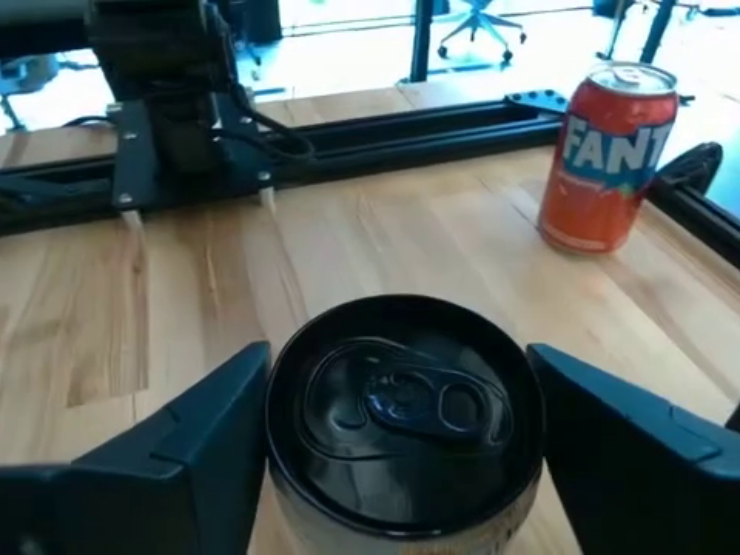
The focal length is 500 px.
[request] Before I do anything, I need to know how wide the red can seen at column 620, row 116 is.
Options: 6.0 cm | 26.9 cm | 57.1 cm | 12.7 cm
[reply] 6.0 cm
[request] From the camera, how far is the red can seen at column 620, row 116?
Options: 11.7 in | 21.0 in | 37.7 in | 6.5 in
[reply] 11.7 in
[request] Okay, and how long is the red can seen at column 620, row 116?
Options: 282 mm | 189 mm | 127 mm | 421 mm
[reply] 127 mm
